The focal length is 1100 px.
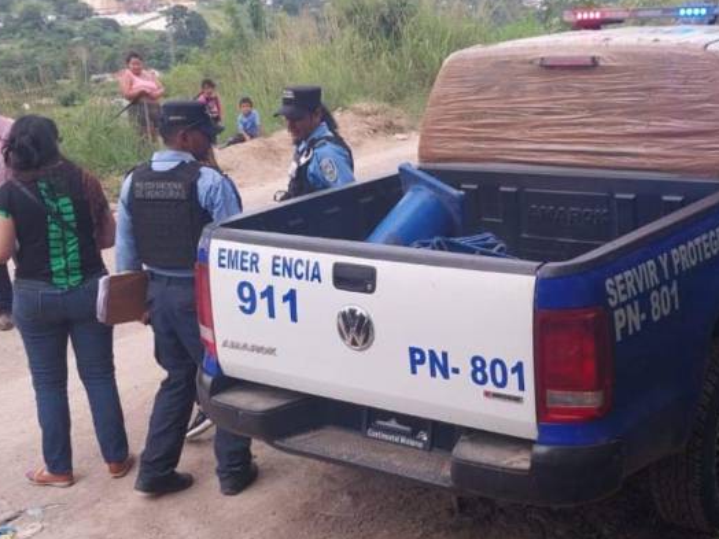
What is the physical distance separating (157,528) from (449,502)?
3.99 feet

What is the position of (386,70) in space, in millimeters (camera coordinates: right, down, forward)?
(402, -2972, 16468)

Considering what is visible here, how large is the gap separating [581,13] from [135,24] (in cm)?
3078

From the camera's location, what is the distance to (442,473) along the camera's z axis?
364 centimetres

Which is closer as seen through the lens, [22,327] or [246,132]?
[22,327]

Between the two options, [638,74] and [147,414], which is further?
[147,414]

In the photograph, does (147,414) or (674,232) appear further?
(147,414)

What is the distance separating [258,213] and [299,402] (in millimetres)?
804

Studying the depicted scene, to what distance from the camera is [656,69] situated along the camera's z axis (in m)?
4.63

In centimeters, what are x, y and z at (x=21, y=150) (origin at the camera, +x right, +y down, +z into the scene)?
(-144, -51, 477)

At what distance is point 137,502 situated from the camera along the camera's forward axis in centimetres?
487

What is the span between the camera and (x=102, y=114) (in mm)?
12841

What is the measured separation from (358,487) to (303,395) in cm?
88

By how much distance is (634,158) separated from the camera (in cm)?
474

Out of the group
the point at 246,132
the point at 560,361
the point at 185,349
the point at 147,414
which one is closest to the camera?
the point at 560,361

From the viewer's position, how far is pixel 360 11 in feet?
56.9

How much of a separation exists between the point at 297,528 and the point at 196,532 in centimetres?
41

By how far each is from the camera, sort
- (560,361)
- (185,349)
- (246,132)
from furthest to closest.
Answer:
(246,132) > (185,349) > (560,361)

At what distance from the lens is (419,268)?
3505 millimetres

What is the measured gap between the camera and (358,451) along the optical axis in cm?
388

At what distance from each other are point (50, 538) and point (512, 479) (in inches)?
85.3

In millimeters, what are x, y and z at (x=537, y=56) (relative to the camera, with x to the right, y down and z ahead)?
(813, -973, 5007)

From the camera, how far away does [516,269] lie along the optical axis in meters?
3.30
